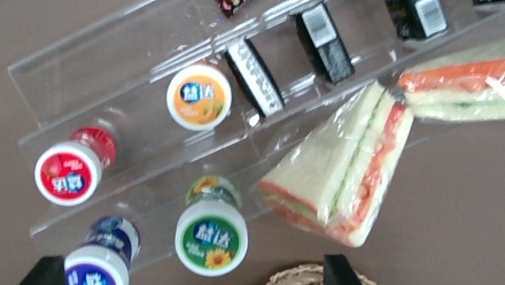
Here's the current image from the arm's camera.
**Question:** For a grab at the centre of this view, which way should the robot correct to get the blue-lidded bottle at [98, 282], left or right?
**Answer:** Left.

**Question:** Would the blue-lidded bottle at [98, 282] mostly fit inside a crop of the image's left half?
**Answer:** Yes.

